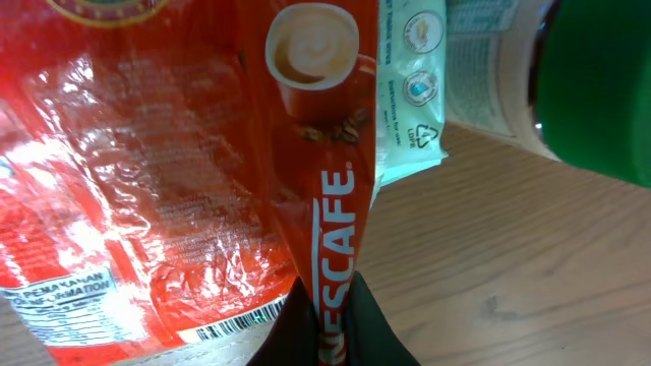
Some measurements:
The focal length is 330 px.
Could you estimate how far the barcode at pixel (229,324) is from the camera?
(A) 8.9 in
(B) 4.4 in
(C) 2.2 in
B
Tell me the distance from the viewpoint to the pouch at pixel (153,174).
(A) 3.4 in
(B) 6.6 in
A
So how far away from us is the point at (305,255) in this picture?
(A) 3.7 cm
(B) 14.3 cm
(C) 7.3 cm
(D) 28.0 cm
C
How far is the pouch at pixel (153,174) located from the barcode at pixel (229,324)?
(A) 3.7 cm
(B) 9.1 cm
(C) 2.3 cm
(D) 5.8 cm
D
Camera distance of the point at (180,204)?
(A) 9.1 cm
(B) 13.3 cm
A
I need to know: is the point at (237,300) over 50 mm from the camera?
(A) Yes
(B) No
A
